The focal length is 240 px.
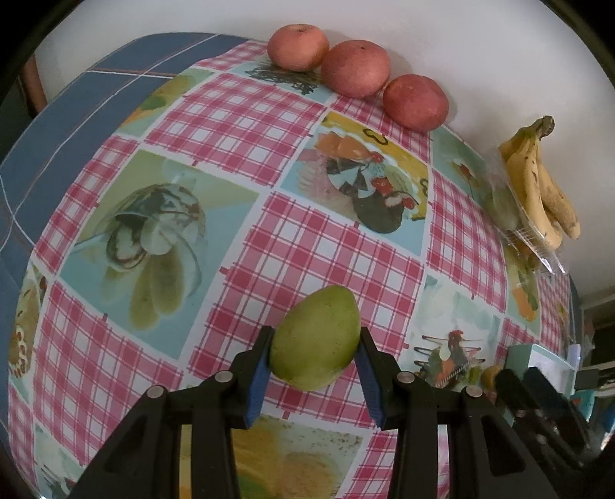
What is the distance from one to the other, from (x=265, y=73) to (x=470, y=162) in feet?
0.939

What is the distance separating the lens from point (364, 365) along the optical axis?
9.0cm

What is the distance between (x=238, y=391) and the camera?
69mm

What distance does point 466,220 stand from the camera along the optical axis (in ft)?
0.650

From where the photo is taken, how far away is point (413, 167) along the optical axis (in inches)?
7.76

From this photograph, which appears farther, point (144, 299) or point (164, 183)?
point (164, 183)

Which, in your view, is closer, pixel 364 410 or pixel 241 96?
pixel 364 410

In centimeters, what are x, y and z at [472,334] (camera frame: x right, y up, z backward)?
(14.0, -5.6, -16.5)

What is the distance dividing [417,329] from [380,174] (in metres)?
0.125

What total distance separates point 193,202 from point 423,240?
0.170 metres

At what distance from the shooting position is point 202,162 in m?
0.142

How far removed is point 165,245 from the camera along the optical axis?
0.123 meters

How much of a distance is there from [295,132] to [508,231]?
276 mm

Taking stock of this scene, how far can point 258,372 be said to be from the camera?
0.081 m

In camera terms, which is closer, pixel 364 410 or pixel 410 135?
pixel 364 410

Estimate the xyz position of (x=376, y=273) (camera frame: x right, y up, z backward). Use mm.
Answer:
(44, -2, -154)

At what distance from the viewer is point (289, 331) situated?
9.6cm

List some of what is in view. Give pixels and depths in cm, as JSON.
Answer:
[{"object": "green mango", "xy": [315, 338], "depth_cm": 9.3}, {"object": "checked tablecloth", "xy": [300, 246], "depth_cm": 14.5}]
